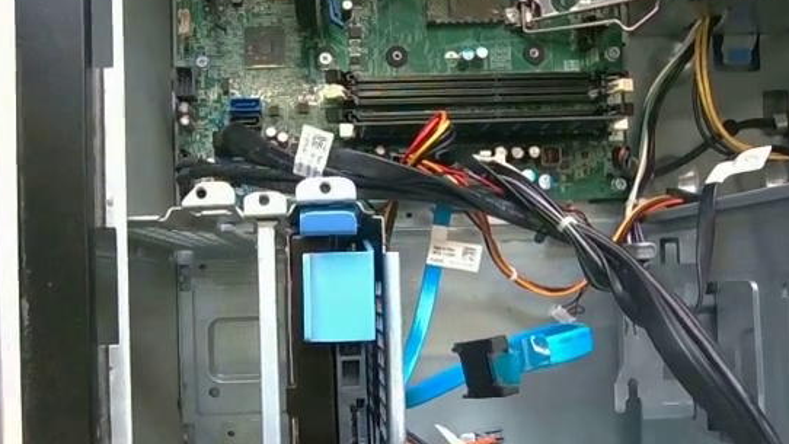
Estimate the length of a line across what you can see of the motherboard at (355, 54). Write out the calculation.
Real size ~ 24.3 cm
Endpoints: (175, 54), (623, 54)
Size in the image = 623 - 175 = 448 px
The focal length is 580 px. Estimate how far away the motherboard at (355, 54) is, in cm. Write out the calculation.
Distance from the camera = focal length * real size / size in the image = 580 * 24.3 / 448 = 31.5 cm
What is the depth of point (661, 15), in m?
0.300
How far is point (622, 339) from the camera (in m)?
0.269
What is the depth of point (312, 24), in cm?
28.4
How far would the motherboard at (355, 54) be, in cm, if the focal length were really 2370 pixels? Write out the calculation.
Distance from the camera = focal length * real size / size in the image = 2370 * 24.3 / 448 = 128.6 cm
